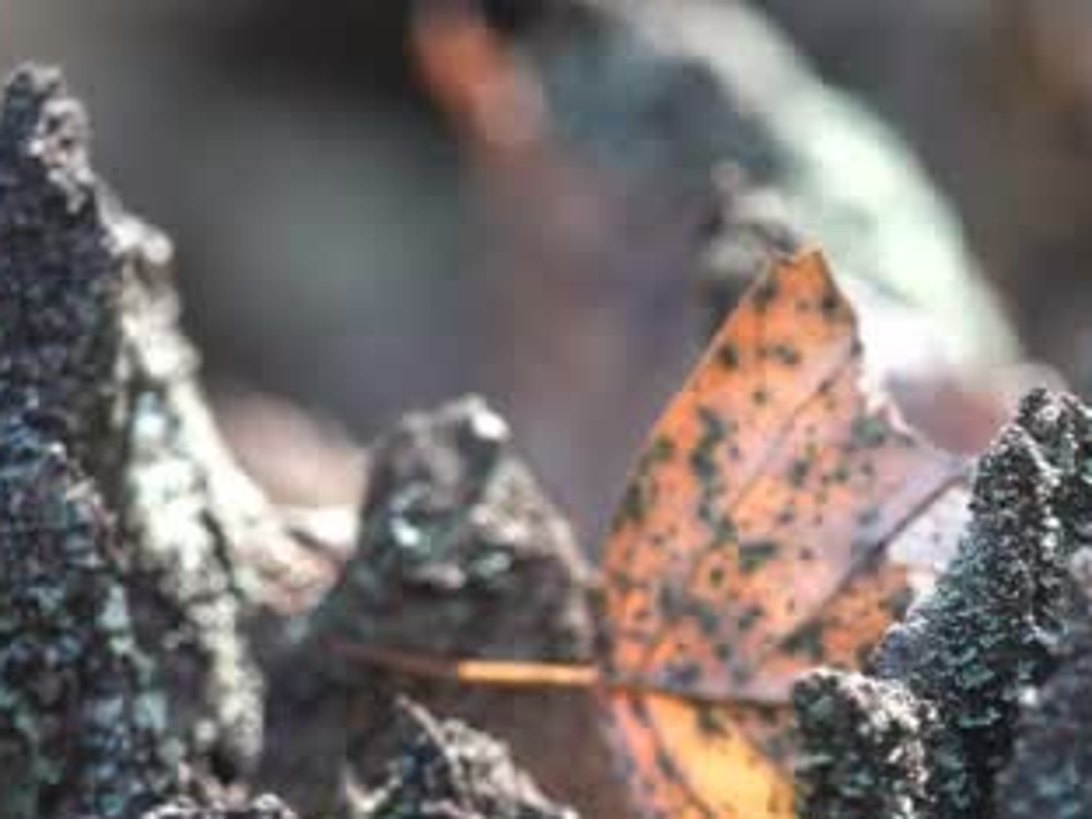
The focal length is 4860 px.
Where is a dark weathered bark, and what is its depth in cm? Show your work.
Pixel: (446, 607)
Edge pixels: (330, 813), (502, 418)
Size in the image = √((502 - 330)² + (813 - 418)²) = 431 px
Real size ≈ 4.9 cm
Distance = focal length · real size / size in the image = 4860 · 4.9 / 431 = 55.3 cm
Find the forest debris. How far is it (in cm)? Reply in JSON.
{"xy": [754, 596], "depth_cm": 53.3}
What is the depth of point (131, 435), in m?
0.530
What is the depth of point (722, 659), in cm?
53.5
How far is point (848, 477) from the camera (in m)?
0.527
